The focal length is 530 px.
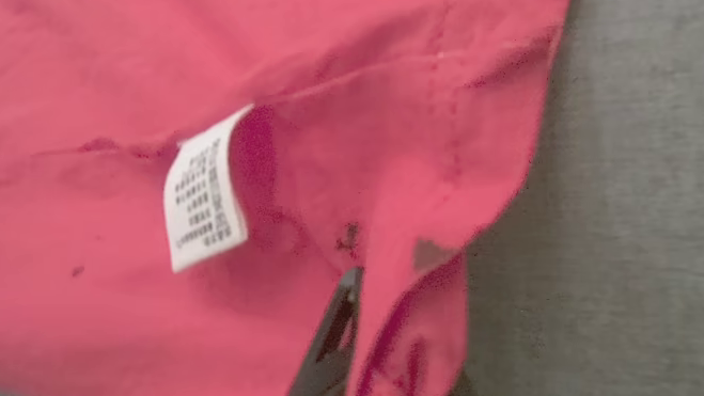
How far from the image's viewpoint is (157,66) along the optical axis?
0.554ft

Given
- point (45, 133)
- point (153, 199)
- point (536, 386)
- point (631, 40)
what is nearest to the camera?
point (536, 386)

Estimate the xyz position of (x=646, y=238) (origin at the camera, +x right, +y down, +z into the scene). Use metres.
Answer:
(0.060, 0.008, 0.103)

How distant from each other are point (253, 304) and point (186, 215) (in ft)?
0.082

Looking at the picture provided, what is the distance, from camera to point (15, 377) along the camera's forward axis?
0.447 feet

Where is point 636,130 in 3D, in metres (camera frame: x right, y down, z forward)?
(0.062, -0.015, 0.112)

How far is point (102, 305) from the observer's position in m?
0.133

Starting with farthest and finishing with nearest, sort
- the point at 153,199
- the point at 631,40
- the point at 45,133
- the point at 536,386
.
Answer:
the point at 45,133, the point at 153,199, the point at 631,40, the point at 536,386

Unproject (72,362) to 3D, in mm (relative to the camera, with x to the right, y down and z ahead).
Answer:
(-69, 41, 129)

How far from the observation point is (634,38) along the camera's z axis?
4.77 inches

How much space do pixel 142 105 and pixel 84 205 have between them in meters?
0.034

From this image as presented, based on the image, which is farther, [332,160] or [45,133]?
[45,133]

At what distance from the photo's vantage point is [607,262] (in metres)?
0.104

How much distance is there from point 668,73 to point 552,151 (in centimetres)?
3.0

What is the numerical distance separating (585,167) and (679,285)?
0.101 ft

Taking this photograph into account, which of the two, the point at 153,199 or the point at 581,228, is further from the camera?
the point at 153,199

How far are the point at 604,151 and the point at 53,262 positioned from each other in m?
0.145

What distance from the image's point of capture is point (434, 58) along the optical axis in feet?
0.388

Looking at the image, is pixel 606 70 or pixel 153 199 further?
pixel 153 199

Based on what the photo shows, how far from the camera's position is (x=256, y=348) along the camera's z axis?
0.115 meters

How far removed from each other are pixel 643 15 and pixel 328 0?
82 millimetres

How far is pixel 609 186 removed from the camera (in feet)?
0.360

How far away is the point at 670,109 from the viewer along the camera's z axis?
112 millimetres
